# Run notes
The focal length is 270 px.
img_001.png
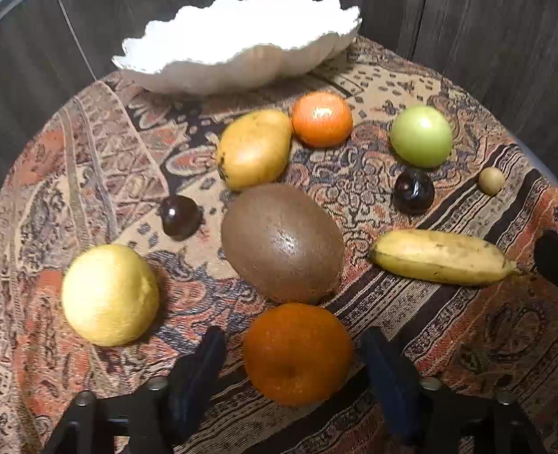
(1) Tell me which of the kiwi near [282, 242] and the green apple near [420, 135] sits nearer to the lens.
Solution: the kiwi
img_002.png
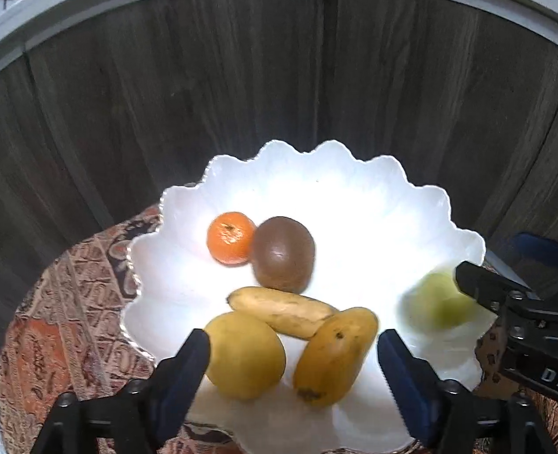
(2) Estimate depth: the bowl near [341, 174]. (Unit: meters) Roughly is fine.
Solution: 0.27 meters
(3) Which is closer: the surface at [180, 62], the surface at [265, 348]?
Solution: the surface at [265, 348]
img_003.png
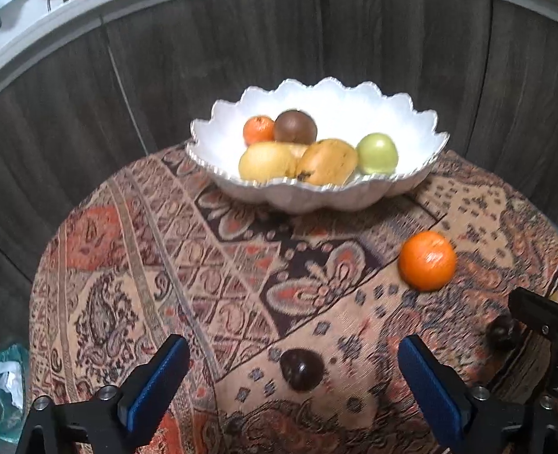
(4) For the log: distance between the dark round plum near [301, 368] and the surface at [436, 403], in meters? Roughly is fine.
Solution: 0.09 meters
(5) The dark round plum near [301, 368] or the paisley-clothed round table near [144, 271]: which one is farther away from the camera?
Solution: the paisley-clothed round table
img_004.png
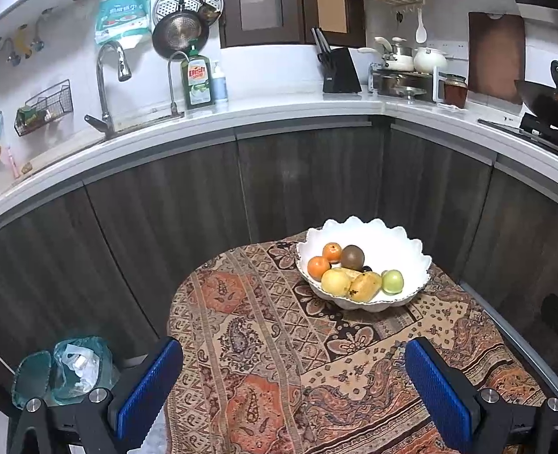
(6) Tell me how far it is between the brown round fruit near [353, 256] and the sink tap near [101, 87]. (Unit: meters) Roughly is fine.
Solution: 1.06 meters
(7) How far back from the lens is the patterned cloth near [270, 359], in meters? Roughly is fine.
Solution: 0.41 meters
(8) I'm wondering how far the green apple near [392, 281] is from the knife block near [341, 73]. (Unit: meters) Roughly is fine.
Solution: 0.98 meters
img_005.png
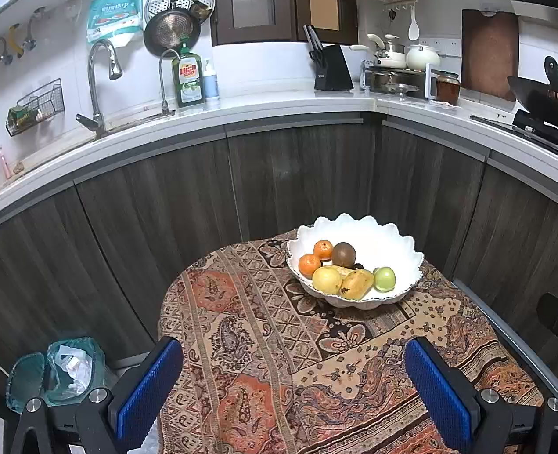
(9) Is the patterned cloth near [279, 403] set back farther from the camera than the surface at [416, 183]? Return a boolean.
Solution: false
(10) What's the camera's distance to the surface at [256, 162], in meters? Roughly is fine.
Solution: 0.68 meters
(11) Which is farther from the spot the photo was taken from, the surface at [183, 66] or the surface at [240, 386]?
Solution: the surface at [183, 66]
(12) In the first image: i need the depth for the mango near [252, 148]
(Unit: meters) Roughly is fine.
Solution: 0.16 meters
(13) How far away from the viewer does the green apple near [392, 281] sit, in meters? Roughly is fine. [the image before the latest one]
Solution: 0.48 meters
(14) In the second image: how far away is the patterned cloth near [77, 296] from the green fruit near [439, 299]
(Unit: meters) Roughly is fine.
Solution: 0.34 meters
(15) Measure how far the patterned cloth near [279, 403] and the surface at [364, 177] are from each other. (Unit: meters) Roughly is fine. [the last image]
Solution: 0.70 meters
